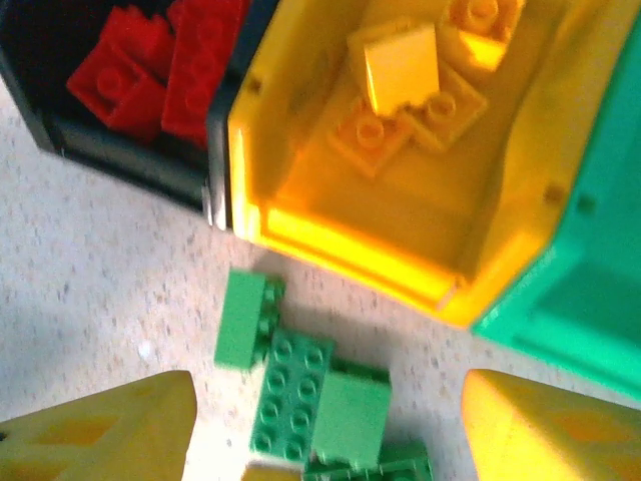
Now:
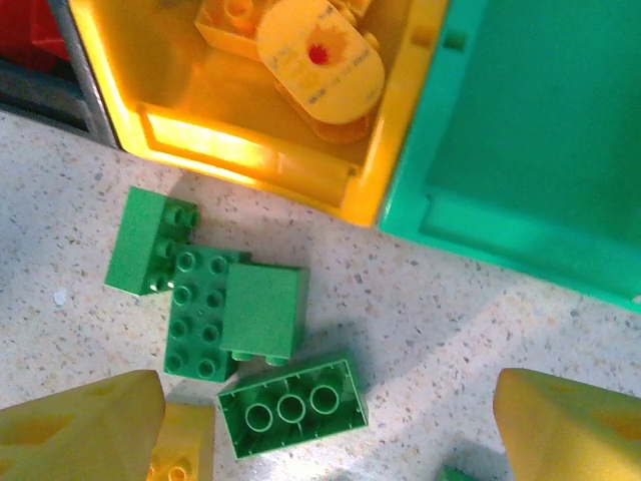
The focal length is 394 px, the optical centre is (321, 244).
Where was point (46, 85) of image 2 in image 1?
[170, 169]
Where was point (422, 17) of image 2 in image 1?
[555, 173]
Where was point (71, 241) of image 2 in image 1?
[159, 297]
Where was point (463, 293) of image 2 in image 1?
hidden
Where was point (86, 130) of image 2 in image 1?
[198, 209]
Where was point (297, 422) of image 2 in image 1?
out of view
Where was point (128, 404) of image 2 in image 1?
on the gripper
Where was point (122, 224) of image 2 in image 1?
[225, 300]
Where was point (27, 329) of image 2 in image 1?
[110, 377]
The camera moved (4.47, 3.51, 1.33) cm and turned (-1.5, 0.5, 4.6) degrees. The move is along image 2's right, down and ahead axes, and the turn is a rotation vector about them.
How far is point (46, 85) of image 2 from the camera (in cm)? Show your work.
In image 1: (170, 169)
Lens distortion: small
With the camera's turn undone = (170, 169) rotated by (1.5, -0.5, -4.6) degrees = (159, 171)
Disparity in x = 159 - 46 = 113 px
Pixels from centre = 159 - 321 = -162 px
Depth = (focal length * move right - pixels from centre * move ahead) / disparity = (394 * 4.47 - (-162) * 1.33) / 113 = (1761.18 - (-215.46)) / 113 = 1976.64 / 113 = 17.5 cm
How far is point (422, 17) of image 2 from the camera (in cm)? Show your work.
In image 1: (555, 173)
Lens distortion: small
With the camera's turn undone = (555, 173) rotated by (1.5, -0.5, -4.6) degrees = (545, 144)
Disparity in y = 144 - 17 = 127 px
Pixels from centre = 144 - 244 = -100 px
Depth = (focal length * move down - pixels from centre * move ahead) / disparity = (394 * 3.51 - (-100) * 1.33) / 127 = (1382.94 - (-133)) / 127 = 1515.94 / 127 = 11.9 cm
